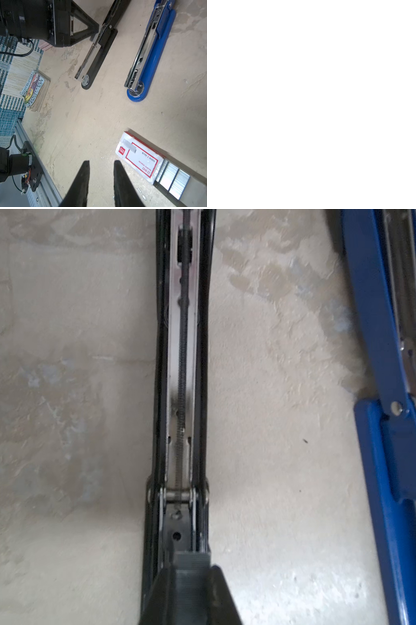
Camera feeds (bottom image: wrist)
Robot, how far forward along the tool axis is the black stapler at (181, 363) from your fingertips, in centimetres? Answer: 7.5
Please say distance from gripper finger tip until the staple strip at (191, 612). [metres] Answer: 0.009
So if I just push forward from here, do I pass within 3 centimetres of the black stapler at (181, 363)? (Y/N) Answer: N
